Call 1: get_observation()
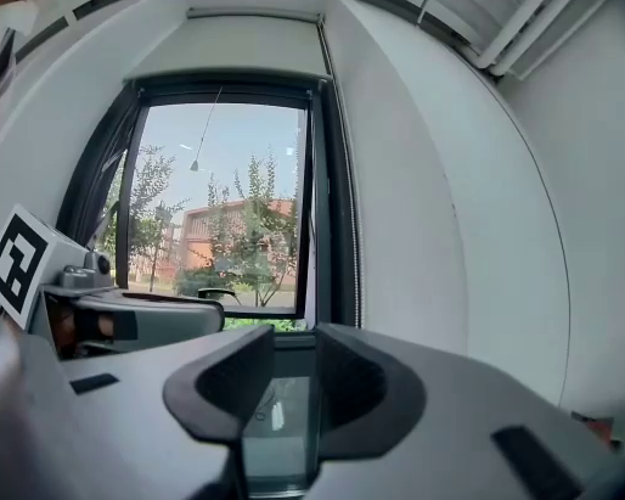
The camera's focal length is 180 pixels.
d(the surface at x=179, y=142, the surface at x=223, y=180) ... 23.6 cm
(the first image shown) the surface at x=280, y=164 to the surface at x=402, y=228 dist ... 48.9 cm
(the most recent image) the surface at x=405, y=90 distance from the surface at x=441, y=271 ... 26.8 cm
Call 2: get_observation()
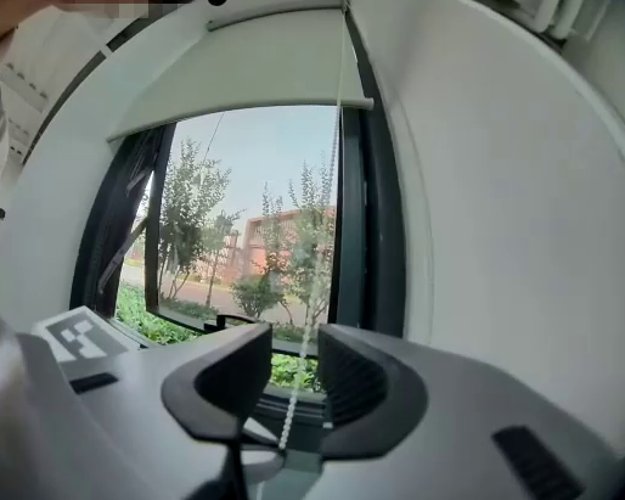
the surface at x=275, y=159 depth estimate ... 49.7 cm
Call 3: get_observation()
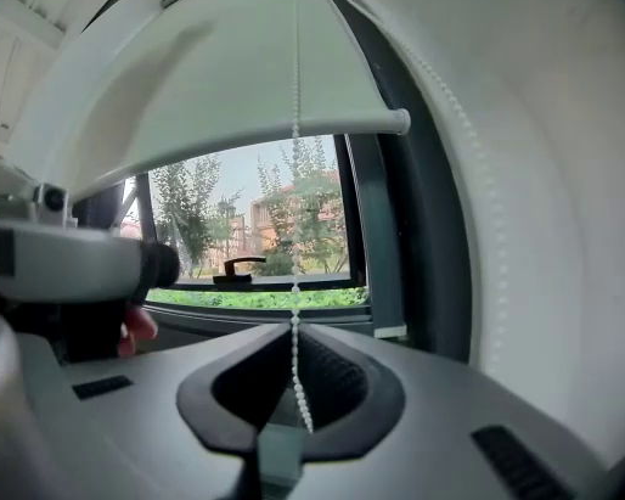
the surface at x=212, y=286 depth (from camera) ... 47.9 cm
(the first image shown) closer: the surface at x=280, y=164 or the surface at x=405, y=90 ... The surface at x=405, y=90
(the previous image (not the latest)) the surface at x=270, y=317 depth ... 49.8 cm
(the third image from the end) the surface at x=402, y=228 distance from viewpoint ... 25.8 cm
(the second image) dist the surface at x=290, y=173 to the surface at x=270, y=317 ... 41.5 cm
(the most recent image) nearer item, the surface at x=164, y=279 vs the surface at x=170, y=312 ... The surface at x=164, y=279
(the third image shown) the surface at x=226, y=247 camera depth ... 46.7 cm
